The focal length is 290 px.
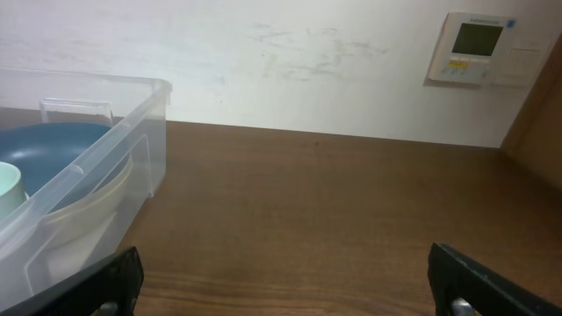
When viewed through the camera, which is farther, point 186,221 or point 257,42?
point 257,42

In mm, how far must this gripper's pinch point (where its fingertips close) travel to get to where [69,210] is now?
167

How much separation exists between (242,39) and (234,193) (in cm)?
30.4

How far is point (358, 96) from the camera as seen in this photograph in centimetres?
60.1

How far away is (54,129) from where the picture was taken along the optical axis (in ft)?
1.249

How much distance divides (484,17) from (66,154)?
0.725 m

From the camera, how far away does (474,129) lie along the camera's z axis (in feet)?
2.091

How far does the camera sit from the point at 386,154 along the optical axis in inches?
22.66

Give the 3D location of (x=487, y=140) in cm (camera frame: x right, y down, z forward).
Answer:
(48.4, -3.7, 65.2)

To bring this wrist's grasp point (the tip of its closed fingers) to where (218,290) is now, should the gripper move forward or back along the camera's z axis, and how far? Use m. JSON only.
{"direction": "forward", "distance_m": 0.183}

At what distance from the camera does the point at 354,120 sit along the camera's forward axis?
0.627m

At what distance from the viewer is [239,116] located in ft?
2.031

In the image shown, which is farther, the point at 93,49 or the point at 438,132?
the point at 438,132

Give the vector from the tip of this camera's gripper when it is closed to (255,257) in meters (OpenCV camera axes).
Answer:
(-0.025, 0.078, 0.223)

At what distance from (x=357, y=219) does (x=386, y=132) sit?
1.038 ft

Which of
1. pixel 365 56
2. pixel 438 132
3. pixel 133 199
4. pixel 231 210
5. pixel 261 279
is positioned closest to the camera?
pixel 261 279

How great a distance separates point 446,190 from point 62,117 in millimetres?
612

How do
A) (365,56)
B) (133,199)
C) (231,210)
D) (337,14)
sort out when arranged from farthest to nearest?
(365,56) → (337,14) → (231,210) → (133,199)

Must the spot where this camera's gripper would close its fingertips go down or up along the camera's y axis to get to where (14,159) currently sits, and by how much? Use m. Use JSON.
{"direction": "up", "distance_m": 0.032}

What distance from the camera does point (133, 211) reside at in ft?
1.125

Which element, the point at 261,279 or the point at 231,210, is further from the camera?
the point at 231,210

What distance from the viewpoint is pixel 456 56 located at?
551mm

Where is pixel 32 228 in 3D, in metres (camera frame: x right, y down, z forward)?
(-0.128, 0.037, 0.147)

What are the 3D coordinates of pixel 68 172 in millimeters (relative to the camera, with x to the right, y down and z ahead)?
(-128, 10, 172)

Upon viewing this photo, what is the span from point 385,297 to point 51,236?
29.2cm

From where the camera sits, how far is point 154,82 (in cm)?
38.8

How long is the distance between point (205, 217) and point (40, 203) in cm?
22.3
